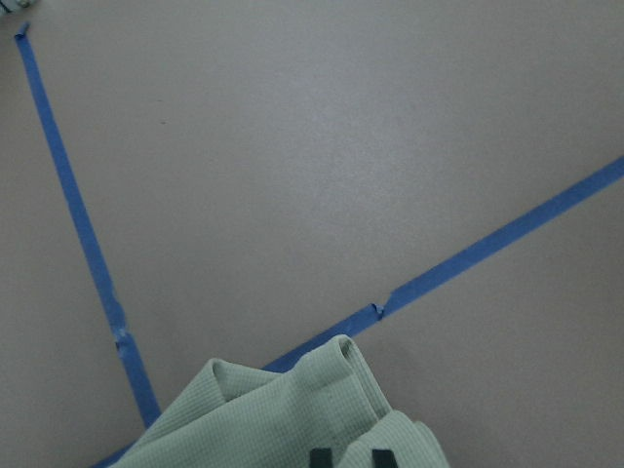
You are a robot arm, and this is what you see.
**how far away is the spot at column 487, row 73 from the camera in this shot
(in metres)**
0.287

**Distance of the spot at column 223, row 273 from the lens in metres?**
0.251

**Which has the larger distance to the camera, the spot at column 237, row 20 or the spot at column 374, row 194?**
spot at column 237, row 20

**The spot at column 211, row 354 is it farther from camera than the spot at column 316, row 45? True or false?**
false

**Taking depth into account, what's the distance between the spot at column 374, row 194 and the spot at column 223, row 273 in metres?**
0.097

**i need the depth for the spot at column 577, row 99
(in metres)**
0.270

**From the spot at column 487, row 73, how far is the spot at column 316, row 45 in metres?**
0.117

